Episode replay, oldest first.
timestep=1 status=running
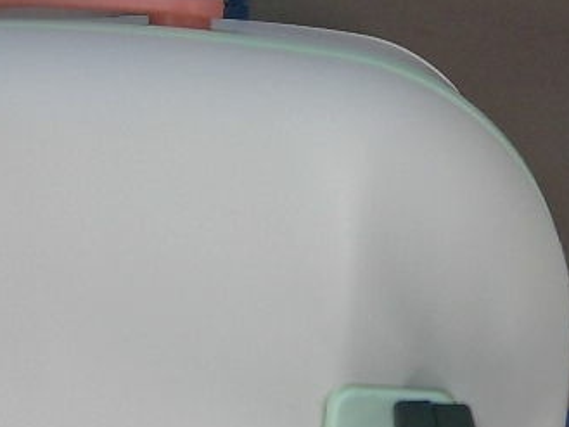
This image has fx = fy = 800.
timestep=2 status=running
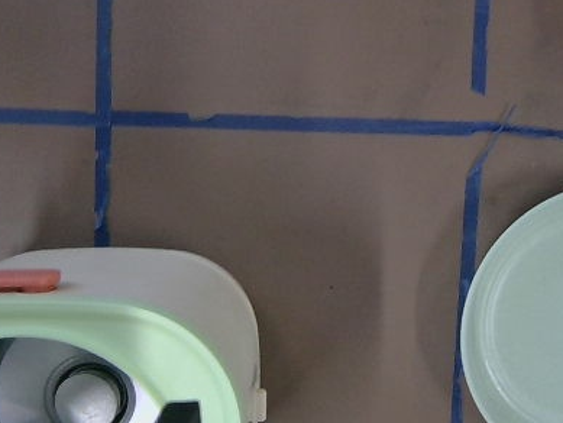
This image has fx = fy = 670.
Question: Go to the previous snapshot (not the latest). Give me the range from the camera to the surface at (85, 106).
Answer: About 15.7 centimeters.

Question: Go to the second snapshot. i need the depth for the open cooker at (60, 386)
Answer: About 42.4 centimeters.

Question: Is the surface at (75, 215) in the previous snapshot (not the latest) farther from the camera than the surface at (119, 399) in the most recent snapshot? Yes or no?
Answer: No.

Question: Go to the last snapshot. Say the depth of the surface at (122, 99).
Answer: About 44.5 centimeters.

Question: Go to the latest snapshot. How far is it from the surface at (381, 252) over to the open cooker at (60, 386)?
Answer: About 21.3 centimeters.

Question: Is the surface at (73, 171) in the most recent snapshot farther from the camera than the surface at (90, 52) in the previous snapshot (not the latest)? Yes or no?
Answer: Yes.

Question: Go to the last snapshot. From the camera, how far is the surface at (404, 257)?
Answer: About 44.9 centimeters.

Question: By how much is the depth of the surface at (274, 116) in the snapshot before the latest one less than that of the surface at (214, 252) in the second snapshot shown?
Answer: 30.2 centimeters.

